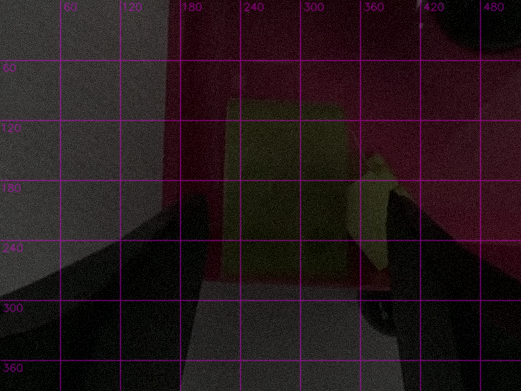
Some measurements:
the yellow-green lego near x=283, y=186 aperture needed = 4.0cm
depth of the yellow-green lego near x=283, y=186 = 19.5cm
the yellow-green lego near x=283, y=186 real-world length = 5.9cm
